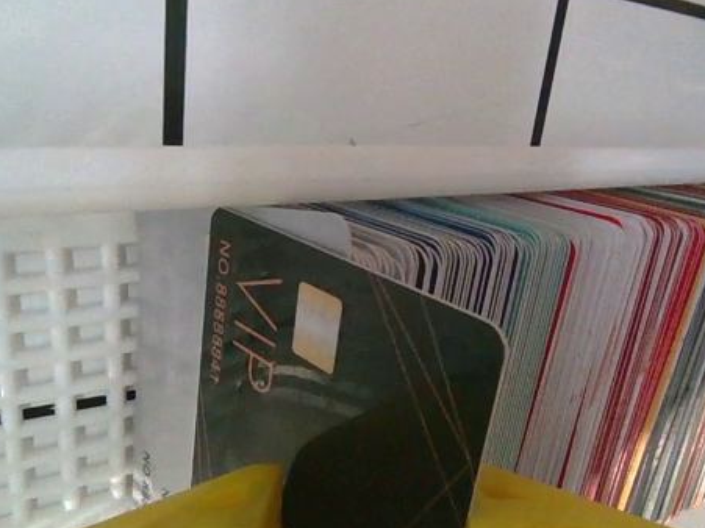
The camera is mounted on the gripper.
Which object, pixel (269,75) or pixel (402,525), has more distance to the camera?

pixel (269,75)

In this picture, how far from the camera is pixel (358,177) in inches?

about 3.6 inches

Which lies at the greater depth: pixel (413,344) or pixel (599,172)?

pixel (599,172)

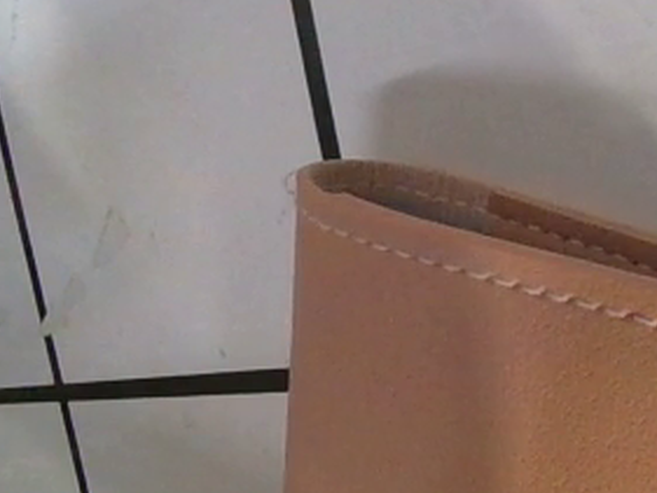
Which object, pixel (234,110) or pixel (443,47), has more distance to the camera?

pixel (234,110)

In this picture, how far from the camera is pixel (80,438) in inches?

about 8.1 inches

Which lies at the greater depth: pixel (440,372) or pixel (113,43)?

pixel (113,43)

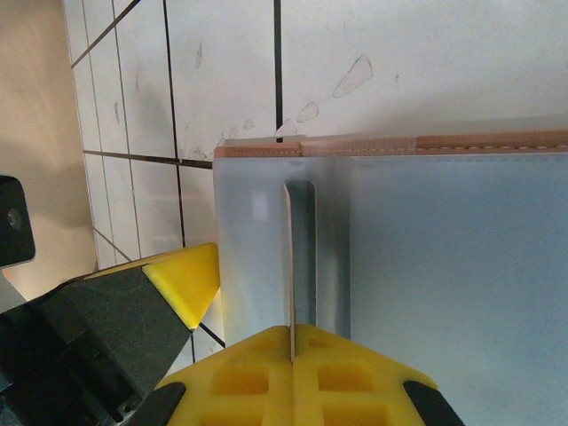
Which object, pixel (233,308) or pixel (289,200), has more distance to the camera?

pixel (233,308)

In this picture, how far from the camera is pixel (499,182) in inches?

about 2.7 inches

Which lies at the greater depth: pixel (45,41) or pixel (327,111)?

pixel (45,41)

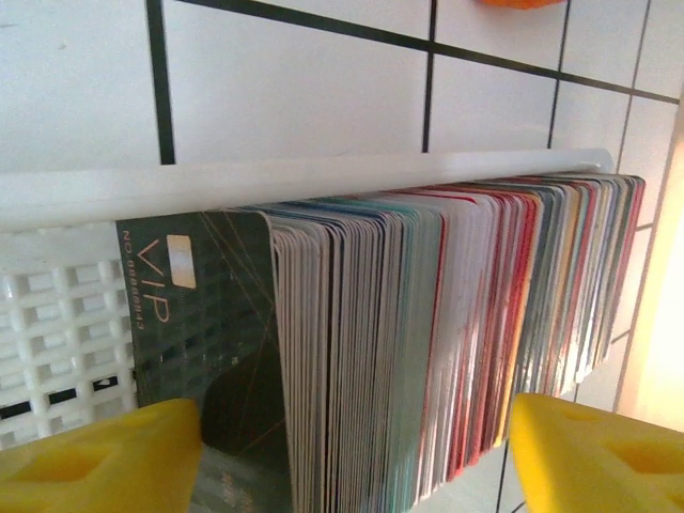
Which object, pixel (483,237) or pixel (271,231), has more distance to the camera?

pixel (483,237)

In this picture, how far from the camera is pixel (348,239) in inches?

about 3.2 inches

Which lies at the greater depth: pixel (382,106) or pixel (407,389)?

pixel (382,106)

